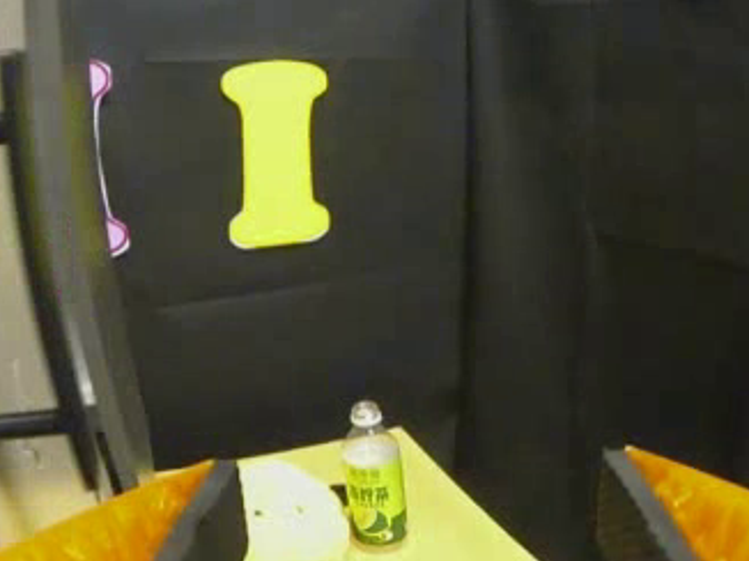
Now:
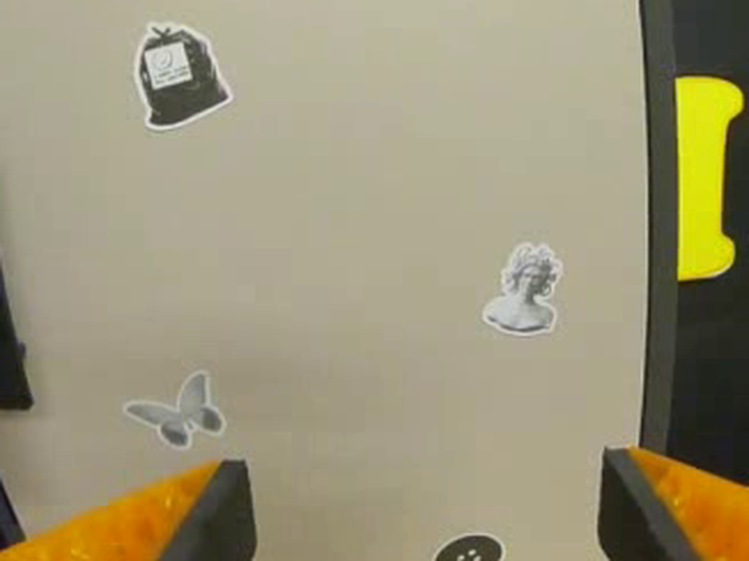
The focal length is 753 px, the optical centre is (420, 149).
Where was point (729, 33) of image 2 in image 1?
[315, 20]
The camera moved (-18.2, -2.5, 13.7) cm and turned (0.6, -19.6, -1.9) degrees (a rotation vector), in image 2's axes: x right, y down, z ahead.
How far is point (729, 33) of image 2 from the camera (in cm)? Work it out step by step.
Same point in image 1: (315, 20)
Lens distortion: too large to triangulate
Estimated depth ≈ 89.1 cm
